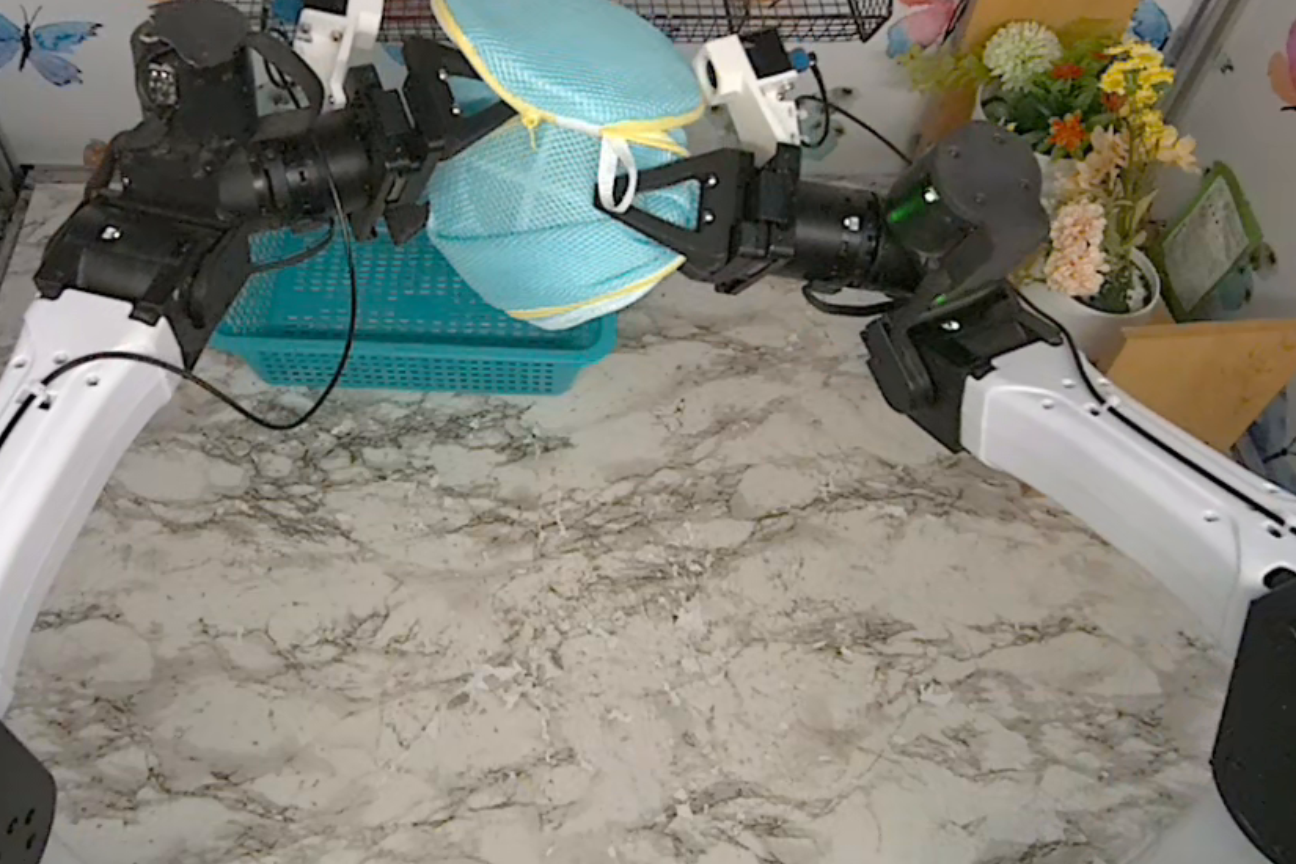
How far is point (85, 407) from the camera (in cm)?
50.2
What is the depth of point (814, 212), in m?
0.656
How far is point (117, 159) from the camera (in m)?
0.578
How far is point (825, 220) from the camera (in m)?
0.651
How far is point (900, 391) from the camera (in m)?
0.637
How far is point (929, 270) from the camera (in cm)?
62.4
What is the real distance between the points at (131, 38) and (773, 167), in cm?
33.2
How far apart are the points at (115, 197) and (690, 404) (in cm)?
60.7
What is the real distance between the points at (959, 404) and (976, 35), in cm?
54.5
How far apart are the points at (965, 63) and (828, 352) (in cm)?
28.4
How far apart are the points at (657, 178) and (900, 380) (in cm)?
17.2
